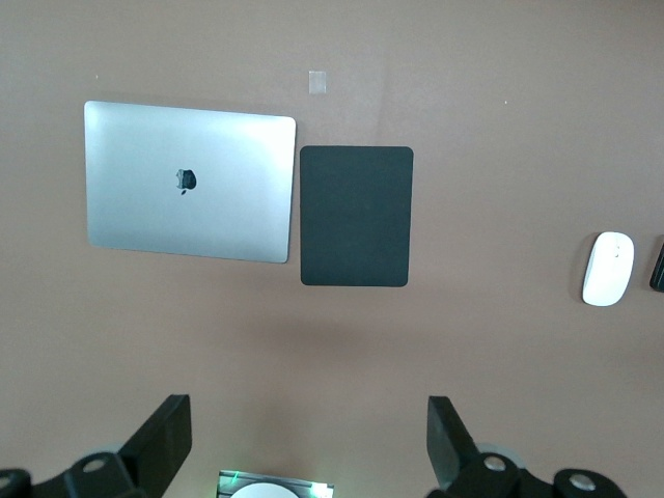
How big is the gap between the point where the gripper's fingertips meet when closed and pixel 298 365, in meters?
0.497

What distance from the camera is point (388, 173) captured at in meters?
0.581

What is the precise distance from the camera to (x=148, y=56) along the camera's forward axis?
1.838 feet

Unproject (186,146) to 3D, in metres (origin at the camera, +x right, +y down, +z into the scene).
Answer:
(-0.213, -0.153, 0.573)

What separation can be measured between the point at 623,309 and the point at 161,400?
0.751m

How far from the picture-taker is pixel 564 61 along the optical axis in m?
0.548

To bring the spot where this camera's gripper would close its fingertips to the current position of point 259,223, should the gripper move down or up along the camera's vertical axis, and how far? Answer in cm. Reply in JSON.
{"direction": "up", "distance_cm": 10.6}

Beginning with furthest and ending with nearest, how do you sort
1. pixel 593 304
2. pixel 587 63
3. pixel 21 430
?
pixel 21 430
pixel 593 304
pixel 587 63

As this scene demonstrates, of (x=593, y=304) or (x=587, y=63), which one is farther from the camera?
(x=593, y=304)

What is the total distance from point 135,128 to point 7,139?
19.7 centimetres

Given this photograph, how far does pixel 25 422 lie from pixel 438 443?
0.812 metres

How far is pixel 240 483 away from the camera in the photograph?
68.4 centimetres

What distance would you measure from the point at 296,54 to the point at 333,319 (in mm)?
389

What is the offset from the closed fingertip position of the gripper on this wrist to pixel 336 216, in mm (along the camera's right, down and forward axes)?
(12, -117, 431)

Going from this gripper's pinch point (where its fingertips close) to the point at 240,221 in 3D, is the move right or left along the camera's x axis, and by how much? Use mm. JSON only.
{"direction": "left", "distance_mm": 130}

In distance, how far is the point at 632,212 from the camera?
0.586 meters

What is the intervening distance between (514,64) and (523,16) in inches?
2.44

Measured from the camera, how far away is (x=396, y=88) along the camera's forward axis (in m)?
0.560

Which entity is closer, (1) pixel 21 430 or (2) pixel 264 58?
(2) pixel 264 58

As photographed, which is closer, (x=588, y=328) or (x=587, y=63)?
(x=587, y=63)

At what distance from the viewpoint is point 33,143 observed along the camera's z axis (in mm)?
587

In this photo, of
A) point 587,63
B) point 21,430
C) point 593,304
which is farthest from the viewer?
point 21,430

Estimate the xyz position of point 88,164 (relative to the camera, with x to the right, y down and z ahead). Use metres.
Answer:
(-0.361, -0.130, 0.584)

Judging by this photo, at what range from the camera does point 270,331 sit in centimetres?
63.4

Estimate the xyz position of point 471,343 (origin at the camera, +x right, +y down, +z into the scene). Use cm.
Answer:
(21.4, 14.2, 63.1)

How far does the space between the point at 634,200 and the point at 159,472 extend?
2.260 ft

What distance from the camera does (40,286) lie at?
629mm
